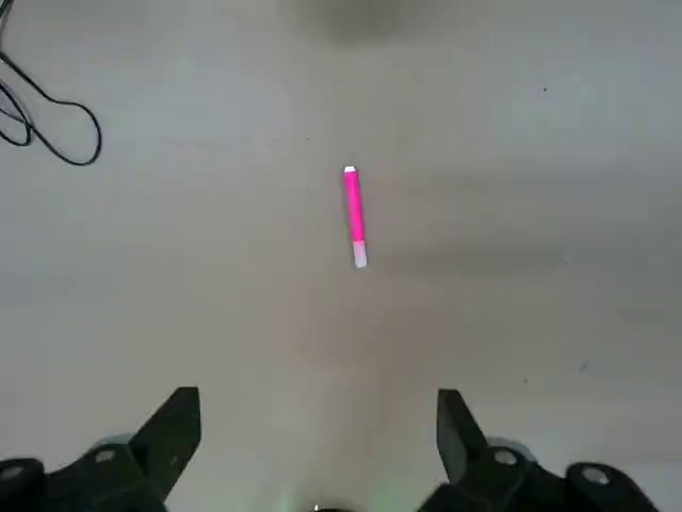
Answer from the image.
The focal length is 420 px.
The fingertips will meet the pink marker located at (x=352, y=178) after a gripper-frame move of one centimetre to the right, eleven centimetres up and thirty-nine centimetres forward.
